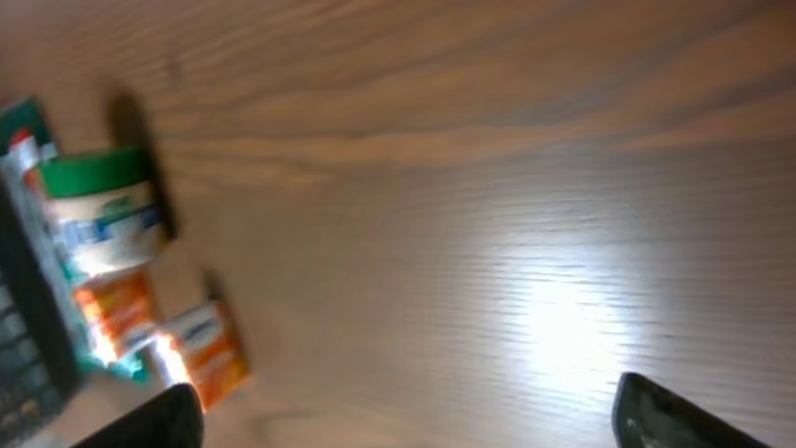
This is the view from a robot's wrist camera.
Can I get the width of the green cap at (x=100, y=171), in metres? Approximately 0.027 metres.
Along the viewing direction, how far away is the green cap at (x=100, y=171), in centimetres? Approximately 31.0 centimetres.
